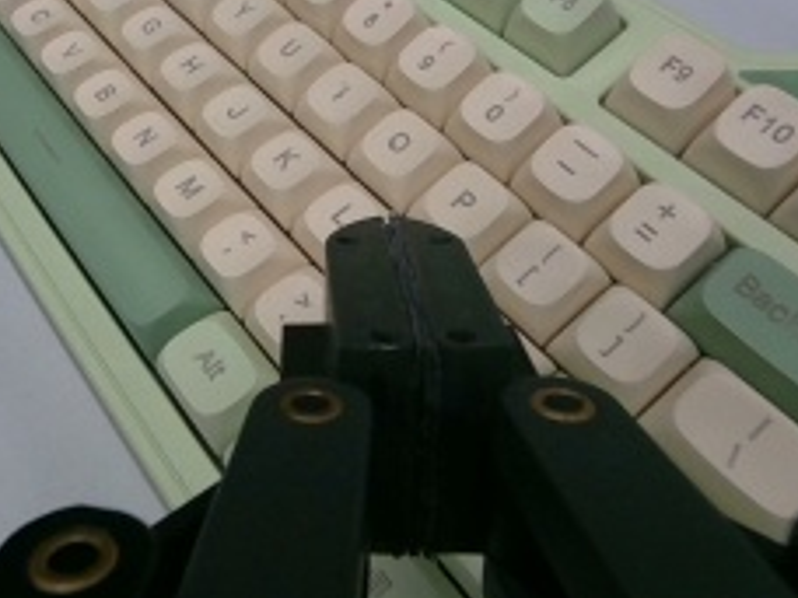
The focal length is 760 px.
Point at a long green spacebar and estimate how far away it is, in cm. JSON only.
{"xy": [145, 274], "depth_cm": 15.2}
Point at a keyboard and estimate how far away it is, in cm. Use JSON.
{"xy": [243, 47], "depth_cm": 17.9}
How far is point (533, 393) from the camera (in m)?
0.067
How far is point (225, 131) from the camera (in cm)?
16.5
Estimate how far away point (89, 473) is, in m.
0.161
